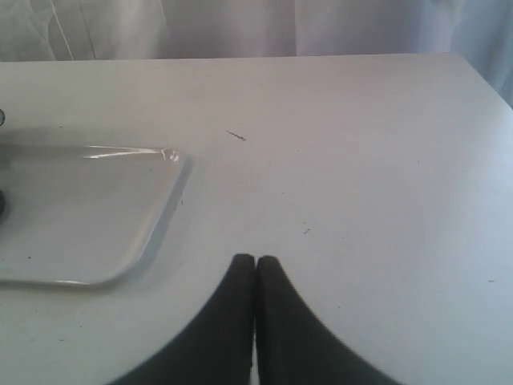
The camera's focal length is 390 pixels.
the tray at [152, 233] lateral displacement from the jaws = left 91 mm
the tray at [152, 233] along-axis offset from the gripper tips = 218 mm
